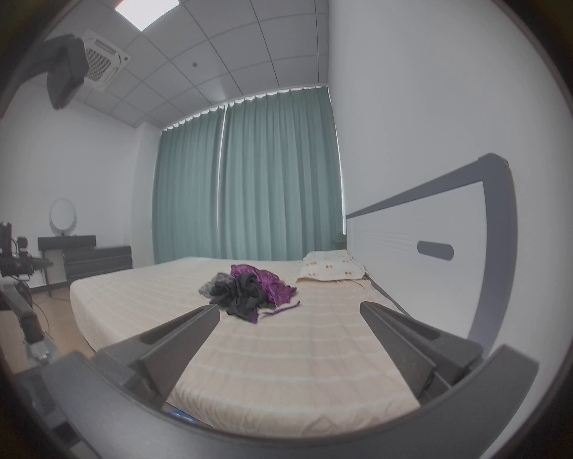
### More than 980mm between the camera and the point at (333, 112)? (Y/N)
Y

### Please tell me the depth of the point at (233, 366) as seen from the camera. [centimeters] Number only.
30.0

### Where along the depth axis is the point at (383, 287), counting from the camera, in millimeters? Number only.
638

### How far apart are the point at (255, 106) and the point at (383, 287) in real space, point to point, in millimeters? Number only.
2769

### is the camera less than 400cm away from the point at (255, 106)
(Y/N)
Y

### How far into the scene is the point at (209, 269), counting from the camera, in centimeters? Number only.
126.9

